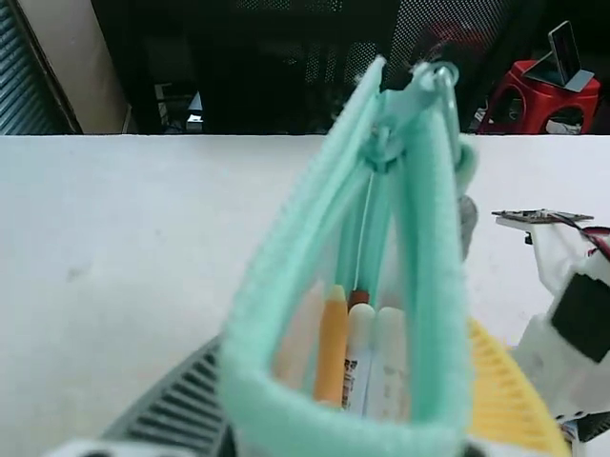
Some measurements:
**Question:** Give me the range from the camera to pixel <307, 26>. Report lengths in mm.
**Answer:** Close to 557 mm.

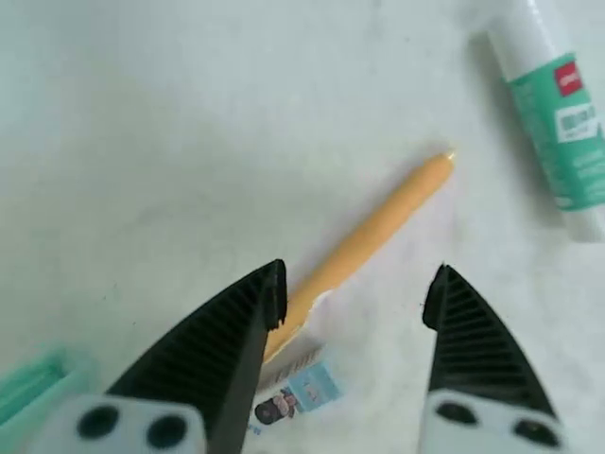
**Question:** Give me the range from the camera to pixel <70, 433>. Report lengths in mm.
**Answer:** Close to 69 mm.

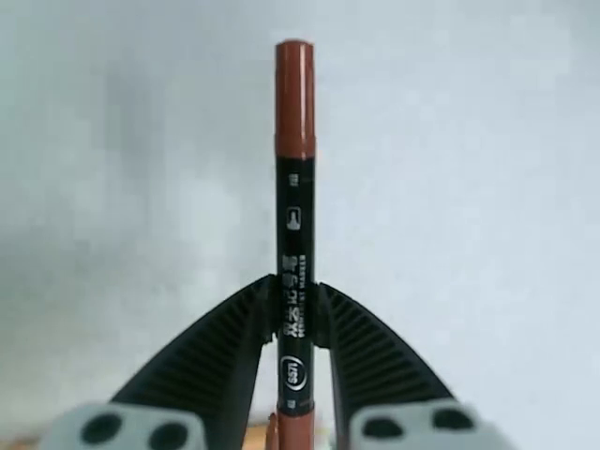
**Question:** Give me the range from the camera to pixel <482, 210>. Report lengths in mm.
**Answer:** Close to 216 mm.

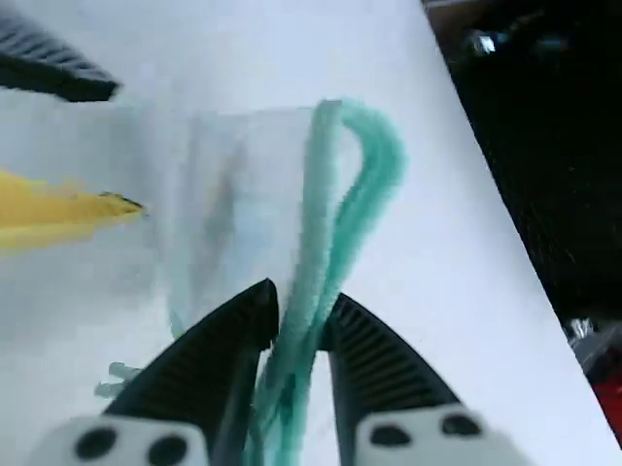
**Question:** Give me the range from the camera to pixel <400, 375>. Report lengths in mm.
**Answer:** Close to 95 mm.

